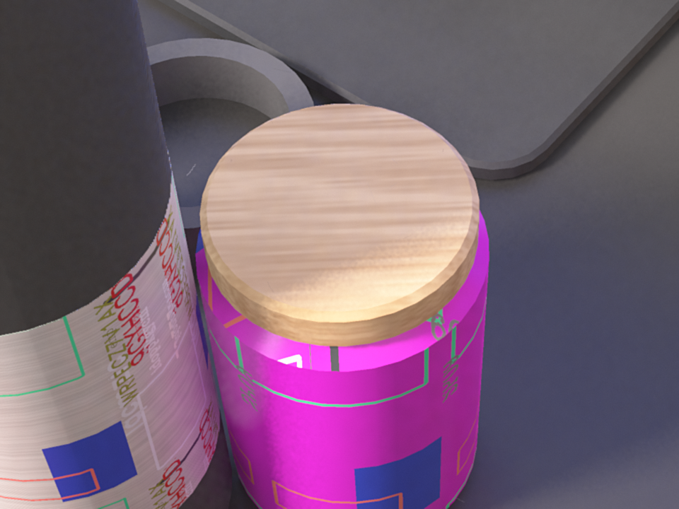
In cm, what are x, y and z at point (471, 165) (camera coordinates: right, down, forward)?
(5.0, -3.4, 56.4)

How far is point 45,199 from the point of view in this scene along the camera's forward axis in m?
0.318

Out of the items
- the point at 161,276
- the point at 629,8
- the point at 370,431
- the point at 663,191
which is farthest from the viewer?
the point at 629,8

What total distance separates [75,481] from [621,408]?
196mm

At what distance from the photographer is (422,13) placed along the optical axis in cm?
61.2

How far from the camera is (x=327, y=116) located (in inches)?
16.46

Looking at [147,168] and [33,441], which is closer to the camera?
[147,168]

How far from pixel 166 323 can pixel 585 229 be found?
0.217 meters

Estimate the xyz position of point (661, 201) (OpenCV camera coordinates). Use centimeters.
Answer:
(12.1, -2.0, 56.0)

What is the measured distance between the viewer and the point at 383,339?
38.8 cm

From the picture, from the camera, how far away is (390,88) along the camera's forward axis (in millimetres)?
587

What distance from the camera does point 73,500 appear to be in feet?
1.356

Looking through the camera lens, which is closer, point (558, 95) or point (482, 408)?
point (482, 408)

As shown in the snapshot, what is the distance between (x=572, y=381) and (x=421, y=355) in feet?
0.439

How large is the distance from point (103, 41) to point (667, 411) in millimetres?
273

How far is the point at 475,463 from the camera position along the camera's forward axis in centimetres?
49.7

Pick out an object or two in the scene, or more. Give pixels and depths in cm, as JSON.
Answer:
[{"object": "jar", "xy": [346, 309], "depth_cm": 37.8}]

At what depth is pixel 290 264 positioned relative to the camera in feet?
1.271
